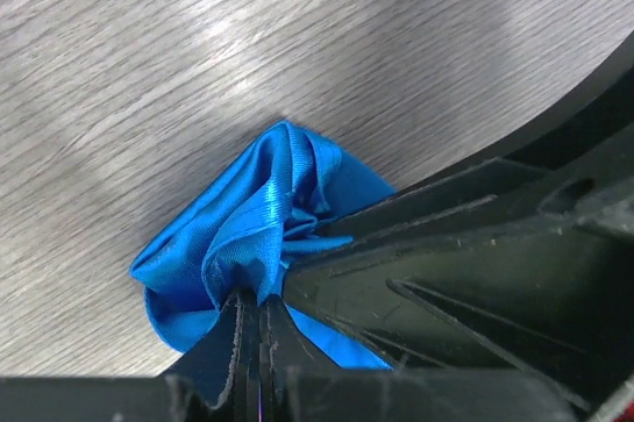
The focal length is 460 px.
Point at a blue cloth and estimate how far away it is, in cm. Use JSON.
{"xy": [251, 223], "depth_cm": 12.7}
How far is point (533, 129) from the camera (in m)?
0.116
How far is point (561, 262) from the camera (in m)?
0.088
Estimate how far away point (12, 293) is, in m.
0.142
